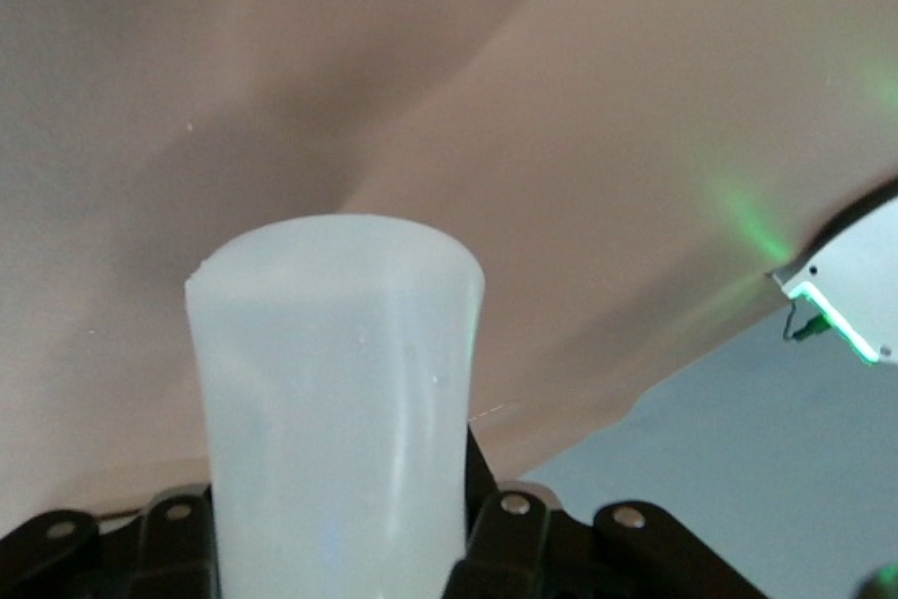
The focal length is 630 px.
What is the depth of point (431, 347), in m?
0.122
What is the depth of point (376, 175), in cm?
22.3
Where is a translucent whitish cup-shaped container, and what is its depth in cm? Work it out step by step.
Location: (332, 321)
Edges: (206, 409), (466, 409)
Apparent span = 466 − 206 = 260 px
Real span ≈ 5.2 cm
Depth = focal length × real span / apparent span = 630 × 5.2 / 260 = 12.6 cm
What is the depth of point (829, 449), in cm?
112.6
